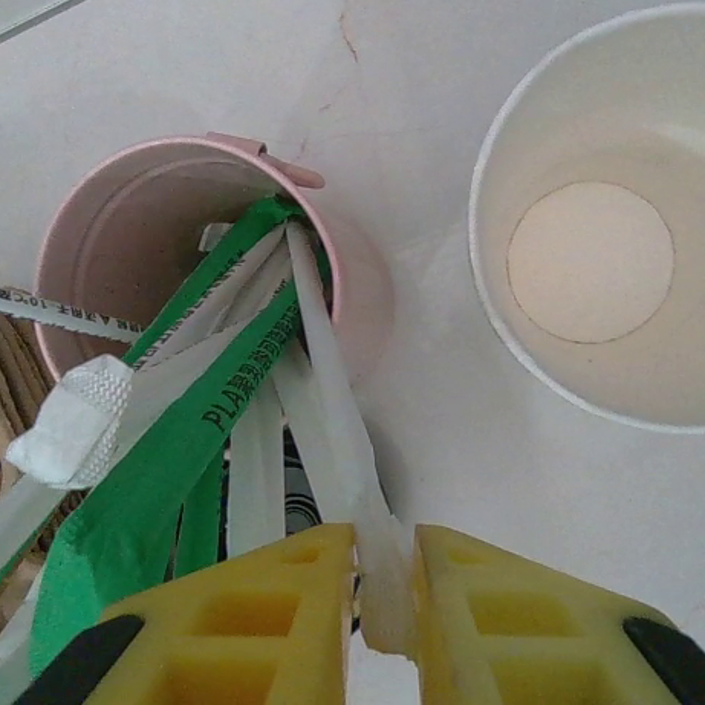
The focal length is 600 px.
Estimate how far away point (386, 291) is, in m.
0.272
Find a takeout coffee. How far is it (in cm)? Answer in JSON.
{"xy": [662, 224], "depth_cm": 21.9}
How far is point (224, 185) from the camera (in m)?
0.213
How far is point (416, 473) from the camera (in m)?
0.277
